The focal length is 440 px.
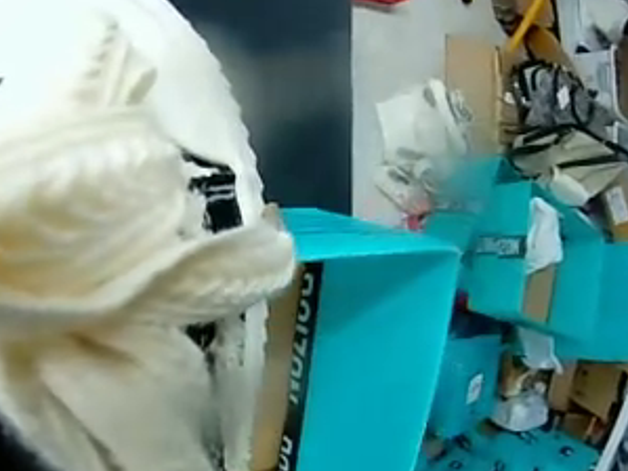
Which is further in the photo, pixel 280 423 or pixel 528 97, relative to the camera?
pixel 528 97

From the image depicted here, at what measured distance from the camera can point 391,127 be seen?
4.297 ft

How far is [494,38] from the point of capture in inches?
60.86

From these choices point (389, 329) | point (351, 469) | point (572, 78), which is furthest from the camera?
point (572, 78)

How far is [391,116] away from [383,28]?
289 mm

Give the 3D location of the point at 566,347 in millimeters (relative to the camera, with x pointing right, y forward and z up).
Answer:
(883, 1315, -330)

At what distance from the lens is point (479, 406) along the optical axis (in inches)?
58.86

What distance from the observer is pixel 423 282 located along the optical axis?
0.880 ft

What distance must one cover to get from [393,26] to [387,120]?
0.327 m

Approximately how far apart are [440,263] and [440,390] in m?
1.329

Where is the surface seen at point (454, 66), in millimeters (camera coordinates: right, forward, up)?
(499, 1409, 593)

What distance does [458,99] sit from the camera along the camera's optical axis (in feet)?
4.570

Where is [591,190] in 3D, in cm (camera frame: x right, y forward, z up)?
(101.7, 138.8, 21.1)

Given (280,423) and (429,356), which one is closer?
(429,356)

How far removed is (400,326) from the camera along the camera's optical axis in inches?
11.21

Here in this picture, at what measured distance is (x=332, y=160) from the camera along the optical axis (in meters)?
0.381

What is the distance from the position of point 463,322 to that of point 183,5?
1315 mm

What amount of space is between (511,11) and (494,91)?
43.6cm

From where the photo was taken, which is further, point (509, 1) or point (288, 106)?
point (509, 1)

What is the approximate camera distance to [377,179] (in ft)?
4.316

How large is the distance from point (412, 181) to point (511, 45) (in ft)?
2.615

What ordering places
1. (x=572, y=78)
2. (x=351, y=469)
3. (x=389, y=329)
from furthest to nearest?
1. (x=572, y=78)
2. (x=351, y=469)
3. (x=389, y=329)

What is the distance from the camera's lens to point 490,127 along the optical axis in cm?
145.7
